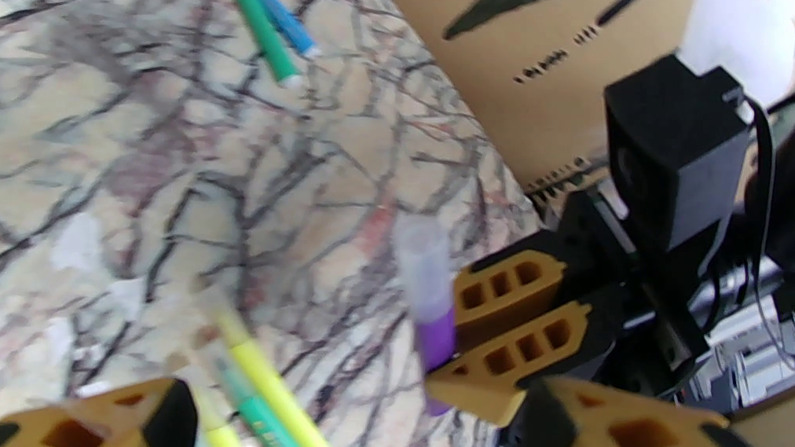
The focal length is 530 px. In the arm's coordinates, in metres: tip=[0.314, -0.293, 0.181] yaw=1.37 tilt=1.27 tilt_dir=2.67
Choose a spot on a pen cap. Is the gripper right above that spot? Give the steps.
Pen cap: at (419, 238)
Spot straight below the gripper: (86, 429)
Error right in the picture ≈ 0.038 m
Error up in the picture ≈ 0.051 m
Picture right, in the arm's axes = (cos(yaw), sin(yaw)) = (cos(1.37), sin(1.37)) = (0.199, 0.980)
Picture up, in the arm's axes = (-sin(yaw), cos(yaw)) = (-0.980, 0.199)
Move = error right · picture right + error up · picture up = 0.038 · (0.199, 0.980) + 0.051 · (-0.980, 0.199) = (-0.042, 0.047) m
Target = tip + move = (0.314, -0.293) + (-0.042, 0.047) = (0.272, -0.246) m
Distance to move = √((-0.042)² + 0.047²) = 0.063 m
Lined up (within 0.02 m)? 0.063 ≥ 0.02, so no
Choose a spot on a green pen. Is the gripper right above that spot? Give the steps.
Green pen: at (262, 31)
Spot straight below the gripper: (86, 429)
Error right in the picture ≈ 0.061 m
Error up in the picture ≈ 0.309 m
Picture right, in the arm's axes = (cos(yaw), sin(yaw)) = (cos(1.37), sin(1.37)) = (0.199, 0.980)
Picture up, in the arm's axes = (-sin(yaw), cos(yaw)) = (-0.980, 0.199)
Move = error right · picture right + error up · picture up = 0.061 · (0.199, 0.980) + 0.309 · (-0.980, 0.199) = (-0.291, 0.121) m
Target = tip + move = (0.314, -0.293) + (-0.291, 0.121) = (0.023, -0.172) m
Distance to move = √((-0.291)² + 0.121²) = 0.315 m
Lined up (within 0.02 m)? 0.315 ≥ 0.02, so no
